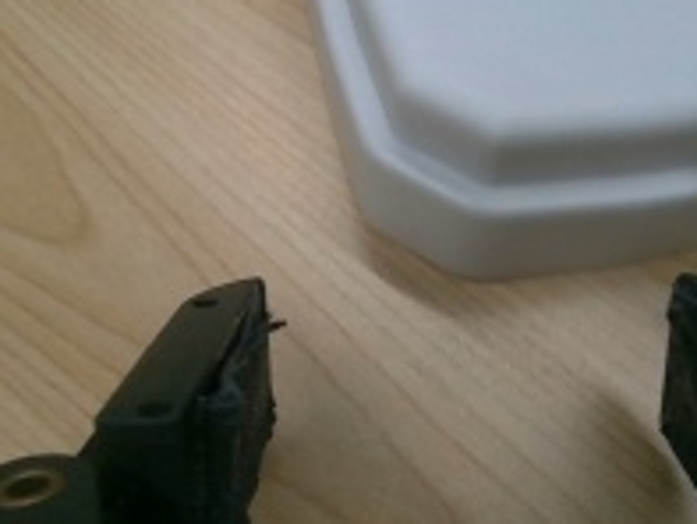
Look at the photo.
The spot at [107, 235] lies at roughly 0.129 m from the camera.
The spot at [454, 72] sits 0.107 m from the camera.
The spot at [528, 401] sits 0.114 m from the camera.
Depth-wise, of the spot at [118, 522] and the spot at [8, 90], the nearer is the spot at [118, 522].
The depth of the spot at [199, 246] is 0.128 m.
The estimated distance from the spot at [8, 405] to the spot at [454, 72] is 0.080 m.
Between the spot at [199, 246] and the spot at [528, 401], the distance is 0.058 m.
